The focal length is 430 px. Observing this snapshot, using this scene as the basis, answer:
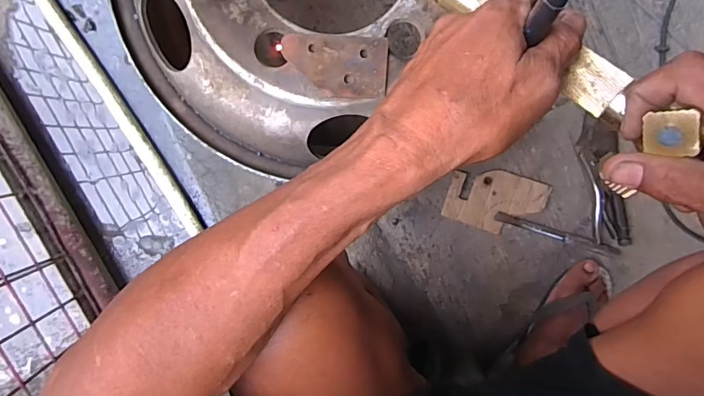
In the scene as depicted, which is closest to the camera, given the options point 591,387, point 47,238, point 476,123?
point 476,123

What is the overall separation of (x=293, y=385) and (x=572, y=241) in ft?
1.775

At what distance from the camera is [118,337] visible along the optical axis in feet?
0.719

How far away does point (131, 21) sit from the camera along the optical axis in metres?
0.429

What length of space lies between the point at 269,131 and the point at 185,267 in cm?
22.3

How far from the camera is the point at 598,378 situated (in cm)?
41.0

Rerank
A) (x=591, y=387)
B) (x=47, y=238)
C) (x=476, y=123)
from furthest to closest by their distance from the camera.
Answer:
(x=47, y=238) → (x=591, y=387) → (x=476, y=123)

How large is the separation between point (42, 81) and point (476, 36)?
0.786m

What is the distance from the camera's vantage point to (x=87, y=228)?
0.625 meters

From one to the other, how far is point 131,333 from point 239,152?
0.257 m

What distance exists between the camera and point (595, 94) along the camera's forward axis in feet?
0.804

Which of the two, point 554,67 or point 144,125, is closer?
point 554,67

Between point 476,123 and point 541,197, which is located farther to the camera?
point 541,197

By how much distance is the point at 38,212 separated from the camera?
0.571 metres

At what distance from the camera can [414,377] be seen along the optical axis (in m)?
0.376

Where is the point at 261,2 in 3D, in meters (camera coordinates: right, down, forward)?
(-0.083, -0.179, 0.394)

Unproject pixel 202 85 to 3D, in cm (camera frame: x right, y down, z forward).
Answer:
(-14.5, -10.8, 41.7)

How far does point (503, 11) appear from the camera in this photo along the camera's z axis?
0.224 metres

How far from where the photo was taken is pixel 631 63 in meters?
0.628

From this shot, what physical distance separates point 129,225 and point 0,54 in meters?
0.291

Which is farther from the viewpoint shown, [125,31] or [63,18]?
[63,18]

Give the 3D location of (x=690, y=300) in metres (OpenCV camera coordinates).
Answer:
(0.275, 0.083, 0.352)

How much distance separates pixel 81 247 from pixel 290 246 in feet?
1.718
